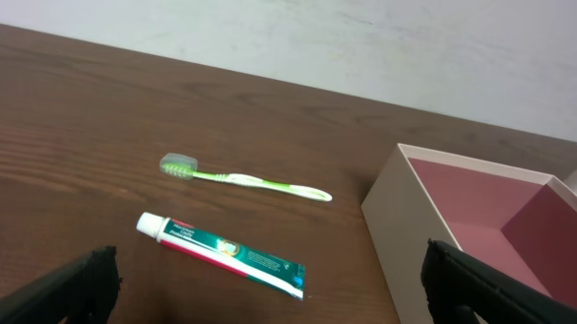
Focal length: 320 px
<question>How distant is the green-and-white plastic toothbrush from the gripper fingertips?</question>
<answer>The green-and-white plastic toothbrush sits 10.0 inches from the gripper's fingertips.</answer>
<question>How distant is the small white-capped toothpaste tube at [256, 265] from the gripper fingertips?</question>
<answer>The small white-capped toothpaste tube sits 6.8 inches from the gripper's fingertips.</answer>
